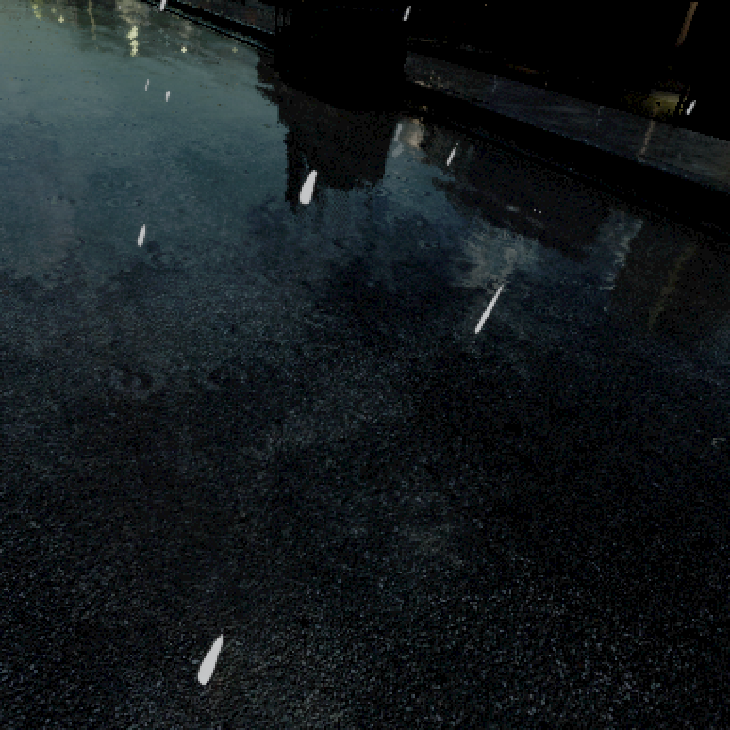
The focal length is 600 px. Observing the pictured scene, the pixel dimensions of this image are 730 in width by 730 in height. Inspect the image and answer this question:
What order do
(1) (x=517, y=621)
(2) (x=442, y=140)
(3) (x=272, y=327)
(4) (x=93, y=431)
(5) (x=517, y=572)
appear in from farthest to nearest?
(2) (x=442, y=140), (3) (x=272, y=327), (4) (x=93, y=431), (5) (x=517, y=572), (1) (x=517, y=621)

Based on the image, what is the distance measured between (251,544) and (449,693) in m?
0.78

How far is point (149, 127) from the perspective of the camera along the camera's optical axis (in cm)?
692

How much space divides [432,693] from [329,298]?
2490mm

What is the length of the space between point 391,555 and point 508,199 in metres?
4.77

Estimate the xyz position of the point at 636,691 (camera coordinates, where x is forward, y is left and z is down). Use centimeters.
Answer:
(160, -77, 92)

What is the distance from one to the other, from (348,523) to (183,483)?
0.61 meters

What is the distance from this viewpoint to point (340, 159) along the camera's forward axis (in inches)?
261

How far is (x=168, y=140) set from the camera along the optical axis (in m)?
6.51

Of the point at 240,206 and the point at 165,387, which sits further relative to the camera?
the point at 240,206

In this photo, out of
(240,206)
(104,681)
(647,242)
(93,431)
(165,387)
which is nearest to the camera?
(104,681)

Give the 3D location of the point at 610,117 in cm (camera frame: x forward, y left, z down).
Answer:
(941, -354, -348)

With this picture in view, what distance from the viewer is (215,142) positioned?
6.66m

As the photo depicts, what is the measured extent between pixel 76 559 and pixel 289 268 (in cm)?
252

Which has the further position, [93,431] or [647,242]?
[647,242]

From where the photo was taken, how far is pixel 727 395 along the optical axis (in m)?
3.16

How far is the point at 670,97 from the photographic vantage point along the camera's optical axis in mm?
14338

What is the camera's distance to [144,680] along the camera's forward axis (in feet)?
4.83

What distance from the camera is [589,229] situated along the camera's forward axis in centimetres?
545

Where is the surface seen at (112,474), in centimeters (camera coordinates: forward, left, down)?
(214, 92, 41)

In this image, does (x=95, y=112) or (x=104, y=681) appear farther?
(x=95, y=112)

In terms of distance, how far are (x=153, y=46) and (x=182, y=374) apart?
1247 cm

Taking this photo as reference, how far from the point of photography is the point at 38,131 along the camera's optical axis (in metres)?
6.26
